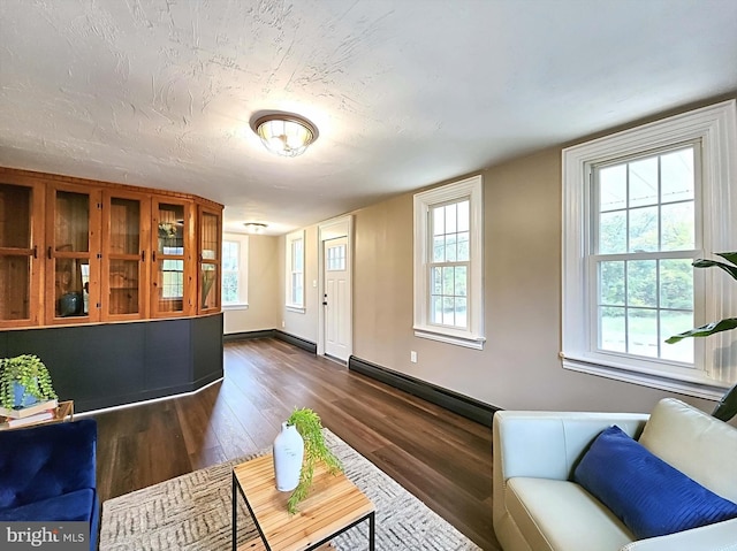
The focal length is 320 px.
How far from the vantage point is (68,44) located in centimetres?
138

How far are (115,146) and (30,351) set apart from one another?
215 centimetres

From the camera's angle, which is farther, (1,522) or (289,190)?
(289,190)

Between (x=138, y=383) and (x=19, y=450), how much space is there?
2303mm

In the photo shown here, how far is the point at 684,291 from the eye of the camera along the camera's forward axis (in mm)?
1953

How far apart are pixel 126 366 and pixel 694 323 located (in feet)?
15.7

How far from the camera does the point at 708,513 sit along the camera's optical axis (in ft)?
3.36

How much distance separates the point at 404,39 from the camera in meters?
1.37

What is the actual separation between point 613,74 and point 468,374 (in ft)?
8.18

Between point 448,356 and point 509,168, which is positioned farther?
point 448,356

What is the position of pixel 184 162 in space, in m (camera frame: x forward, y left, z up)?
(2.79, 1.59, 0.98)

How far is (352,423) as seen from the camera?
2.94 meters

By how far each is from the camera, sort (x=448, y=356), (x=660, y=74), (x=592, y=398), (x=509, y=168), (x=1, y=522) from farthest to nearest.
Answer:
(x=448, y=356) → (x=509, y=168) → (x=592, y=398) → (x=660, y=74) → (x=1, y=522)

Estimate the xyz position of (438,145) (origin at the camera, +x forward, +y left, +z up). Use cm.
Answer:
(245, -53, 99)

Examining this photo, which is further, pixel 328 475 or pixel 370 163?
pixel 370 163

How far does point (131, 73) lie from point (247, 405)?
295 centimetres

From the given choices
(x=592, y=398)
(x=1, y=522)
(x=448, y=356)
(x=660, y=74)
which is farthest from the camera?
(x=448, y=356)

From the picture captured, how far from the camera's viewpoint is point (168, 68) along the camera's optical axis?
5.08 ft

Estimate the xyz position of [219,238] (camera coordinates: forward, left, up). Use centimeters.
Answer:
(439, 204, 50)

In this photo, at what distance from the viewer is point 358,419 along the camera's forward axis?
9.96 ft

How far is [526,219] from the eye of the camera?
8.75 feet

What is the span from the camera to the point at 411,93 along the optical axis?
1767mm

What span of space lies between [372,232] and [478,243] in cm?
174
